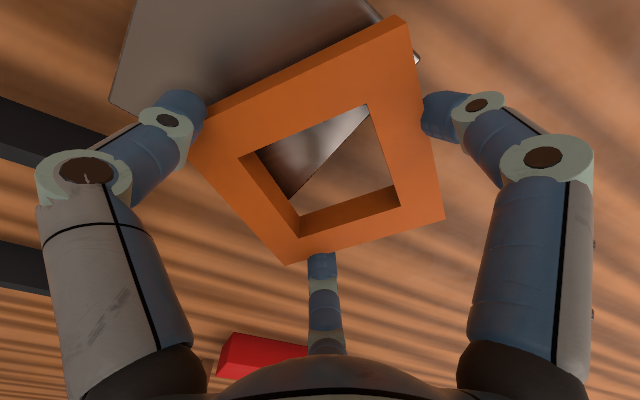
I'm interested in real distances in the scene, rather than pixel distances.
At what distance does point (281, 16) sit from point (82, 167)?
0.094 meters

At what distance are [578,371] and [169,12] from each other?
162 millimetres

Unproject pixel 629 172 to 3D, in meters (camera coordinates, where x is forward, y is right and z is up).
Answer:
(0.206, 0.232, 0.021)

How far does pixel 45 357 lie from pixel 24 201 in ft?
1.266

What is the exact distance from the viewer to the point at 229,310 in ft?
1.117

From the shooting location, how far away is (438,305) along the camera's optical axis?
0.337 metres

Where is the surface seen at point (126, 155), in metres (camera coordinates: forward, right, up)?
(0.073, -0.052, 0.012)

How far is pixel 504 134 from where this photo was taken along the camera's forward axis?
0.077 meters

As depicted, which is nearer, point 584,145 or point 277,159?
point 584,145

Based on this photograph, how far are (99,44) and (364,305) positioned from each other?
0.332m

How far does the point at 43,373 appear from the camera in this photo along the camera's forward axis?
485 millimetres

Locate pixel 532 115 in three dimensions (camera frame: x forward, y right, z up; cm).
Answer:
(17.5, 13.6, 5.4)

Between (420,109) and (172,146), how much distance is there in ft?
0.299

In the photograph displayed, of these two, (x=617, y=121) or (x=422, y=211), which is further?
(x=617, y=121)

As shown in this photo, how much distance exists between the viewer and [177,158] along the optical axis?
9.0 centimetres

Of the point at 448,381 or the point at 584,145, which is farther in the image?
the point at 448,381

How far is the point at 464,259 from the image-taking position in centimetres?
27.5

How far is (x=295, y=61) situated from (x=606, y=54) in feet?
0.567

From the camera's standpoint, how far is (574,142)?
6.4 cm

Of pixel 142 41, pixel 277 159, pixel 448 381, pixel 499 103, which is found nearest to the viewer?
pixel 499 103

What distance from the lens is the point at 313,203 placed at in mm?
224

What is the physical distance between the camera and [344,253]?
0.267m

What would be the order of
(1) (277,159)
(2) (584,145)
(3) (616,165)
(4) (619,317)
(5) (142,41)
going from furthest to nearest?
(4) (619,317) > (3) (616,165) > (1) (277,159) > (5) (142,41) > (2) (584,145)
